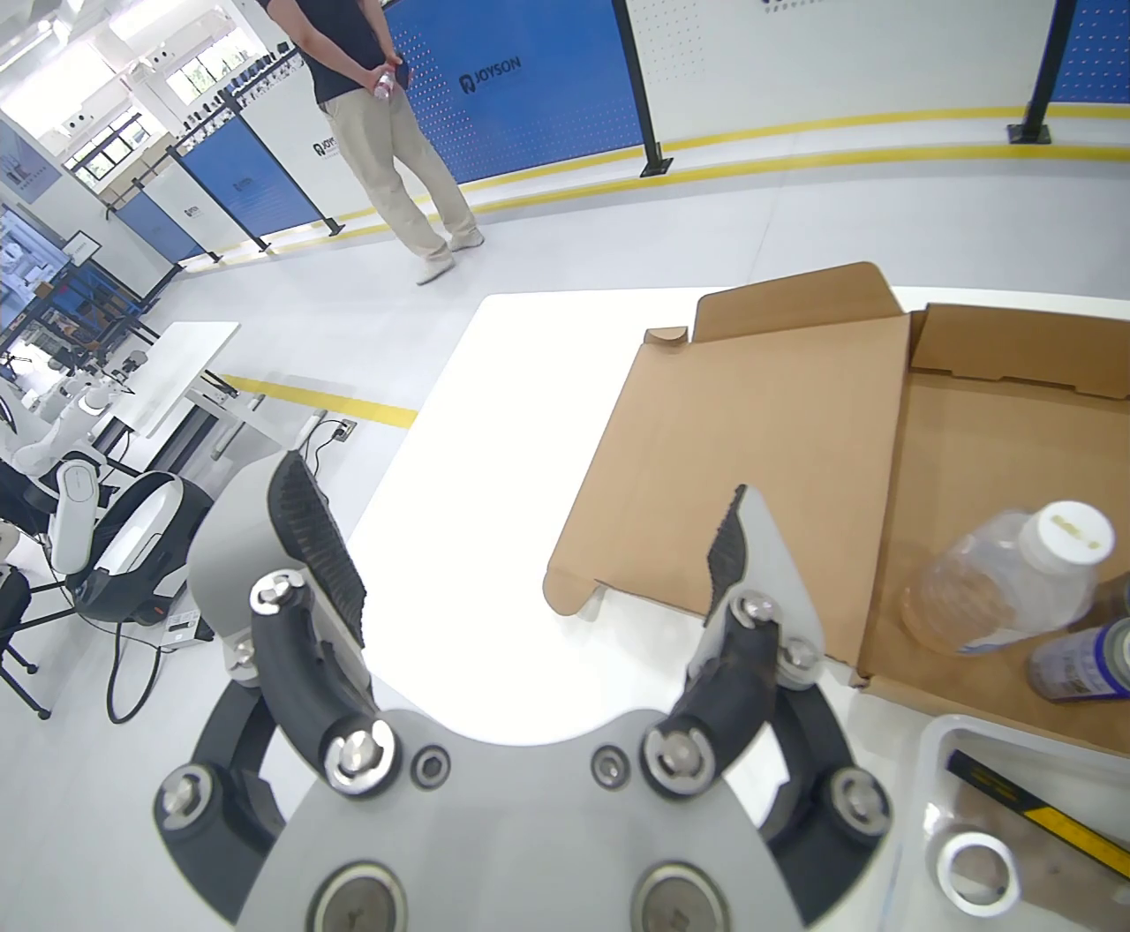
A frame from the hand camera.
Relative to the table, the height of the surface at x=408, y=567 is 0.0 cm.
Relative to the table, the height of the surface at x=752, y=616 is 32.2 cm.
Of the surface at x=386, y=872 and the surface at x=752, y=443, the surface at x=386, y=872 is higher.
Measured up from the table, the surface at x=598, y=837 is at 35.3 cm.
